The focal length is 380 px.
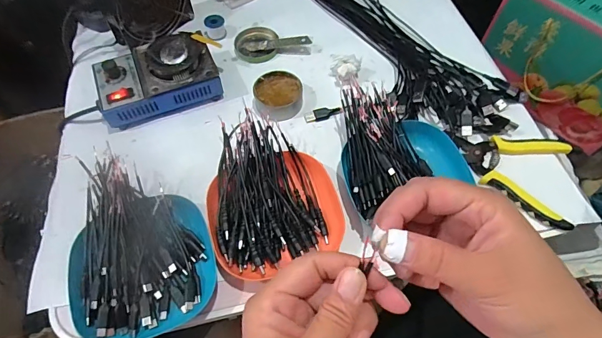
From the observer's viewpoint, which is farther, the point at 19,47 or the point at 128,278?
the point at 19,47

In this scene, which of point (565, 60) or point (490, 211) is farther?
point (565, 60)

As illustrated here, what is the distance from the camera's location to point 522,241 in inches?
8.27

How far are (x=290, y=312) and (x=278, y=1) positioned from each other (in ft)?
1.78

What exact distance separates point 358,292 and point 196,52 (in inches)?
15.15

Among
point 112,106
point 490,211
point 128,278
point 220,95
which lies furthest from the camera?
point 220,95

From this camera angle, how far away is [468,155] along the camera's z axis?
0.47 meters

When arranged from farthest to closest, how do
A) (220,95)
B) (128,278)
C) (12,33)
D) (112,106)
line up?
(12,33) → (220,95) → (112,106) → (128,278)

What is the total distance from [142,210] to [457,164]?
0.35 metres

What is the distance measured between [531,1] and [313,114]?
0.52 meters

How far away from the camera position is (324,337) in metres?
0.20

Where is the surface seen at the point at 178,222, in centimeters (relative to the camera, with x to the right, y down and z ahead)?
(-13.1, 5.7, 41.1)

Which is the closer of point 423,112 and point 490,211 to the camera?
point 490,211

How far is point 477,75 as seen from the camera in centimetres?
52.0

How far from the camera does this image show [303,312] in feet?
0.73

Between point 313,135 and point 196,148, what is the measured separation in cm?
15.1

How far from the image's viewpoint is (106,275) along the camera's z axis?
37.3 centimetres

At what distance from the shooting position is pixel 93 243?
0.38 meters

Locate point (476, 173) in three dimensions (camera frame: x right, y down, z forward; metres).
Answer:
(0.213, 0.006, 0.463)

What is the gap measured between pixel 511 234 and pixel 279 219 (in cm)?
24.4

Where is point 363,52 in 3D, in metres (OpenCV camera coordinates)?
(0.092, -0.173, 0.566)

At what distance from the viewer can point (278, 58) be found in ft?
1.83

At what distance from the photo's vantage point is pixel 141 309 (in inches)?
14.37
